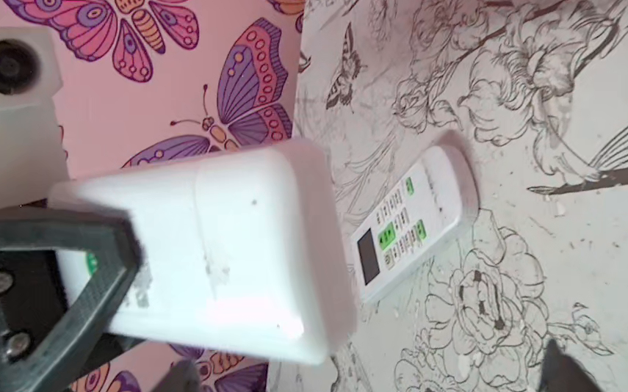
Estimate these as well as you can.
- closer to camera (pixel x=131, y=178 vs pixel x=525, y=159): Pixel x=131, y=178.
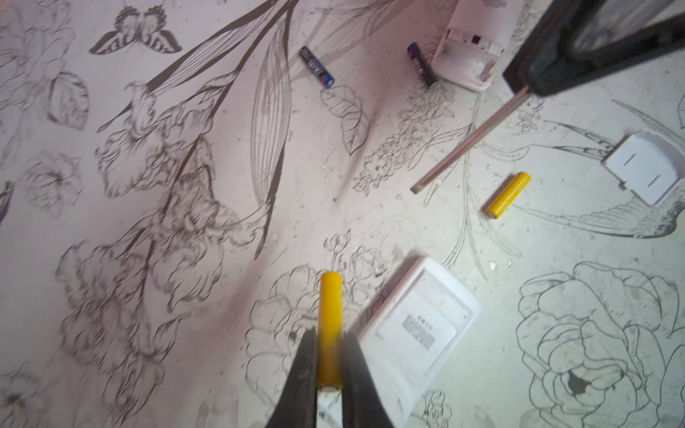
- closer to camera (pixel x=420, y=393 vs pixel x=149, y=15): Pixel x=420, y=393.
